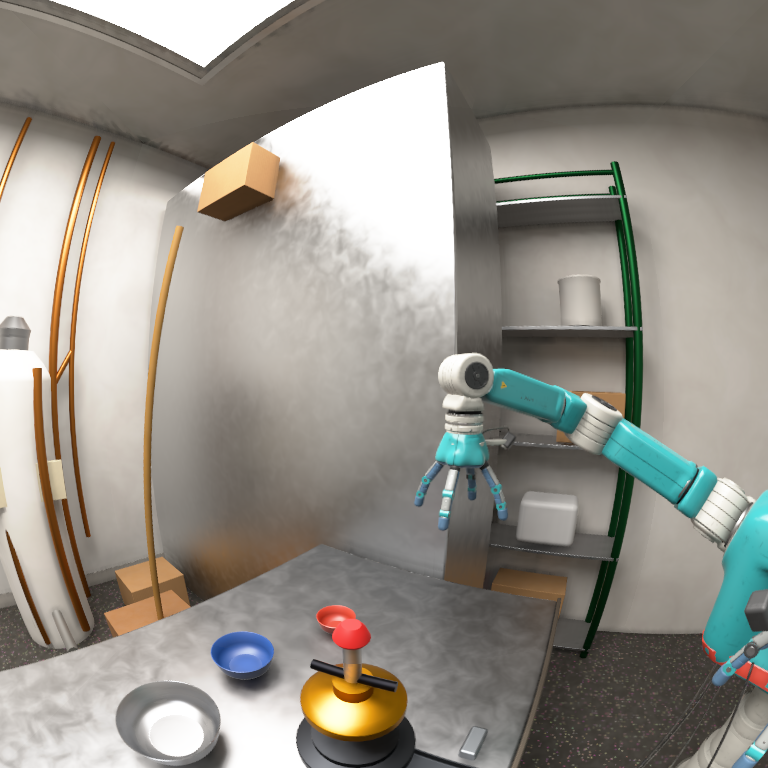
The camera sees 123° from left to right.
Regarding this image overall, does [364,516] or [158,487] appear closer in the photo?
[364,516]

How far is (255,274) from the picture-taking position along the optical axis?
4.423ft

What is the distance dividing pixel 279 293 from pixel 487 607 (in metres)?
1.24

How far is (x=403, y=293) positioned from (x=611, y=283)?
115.5 centimetres

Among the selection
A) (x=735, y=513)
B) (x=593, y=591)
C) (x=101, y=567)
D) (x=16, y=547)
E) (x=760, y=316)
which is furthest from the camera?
(x=101, y=567)

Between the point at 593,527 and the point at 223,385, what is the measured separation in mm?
1898

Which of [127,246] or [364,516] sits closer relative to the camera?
[364,516]

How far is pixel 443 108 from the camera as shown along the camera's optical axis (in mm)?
925

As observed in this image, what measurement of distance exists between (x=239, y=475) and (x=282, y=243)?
97.3cm

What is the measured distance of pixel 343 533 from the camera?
113.4 centimetres

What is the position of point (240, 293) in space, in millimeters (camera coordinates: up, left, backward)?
(383, 608, -1397)

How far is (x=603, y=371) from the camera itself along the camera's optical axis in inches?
58.34

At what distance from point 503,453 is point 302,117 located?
1884 millimetres

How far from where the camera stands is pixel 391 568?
995 mm

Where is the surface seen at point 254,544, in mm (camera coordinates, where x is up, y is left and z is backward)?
(-702, 567, -1384)

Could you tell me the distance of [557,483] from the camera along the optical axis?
1.59 m

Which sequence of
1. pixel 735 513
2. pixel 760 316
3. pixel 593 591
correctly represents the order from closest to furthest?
pixel 735 513
pixel 760 316
pixel 593 591

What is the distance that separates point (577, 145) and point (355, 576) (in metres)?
2.26

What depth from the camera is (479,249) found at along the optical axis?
3.783ft

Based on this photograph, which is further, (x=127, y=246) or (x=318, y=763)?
(x=127, y=246)

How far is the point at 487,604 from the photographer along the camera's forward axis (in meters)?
0.78

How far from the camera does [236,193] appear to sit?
122.4 cm

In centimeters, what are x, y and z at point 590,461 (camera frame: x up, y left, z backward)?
(-37.7, -100.5, -151.1)
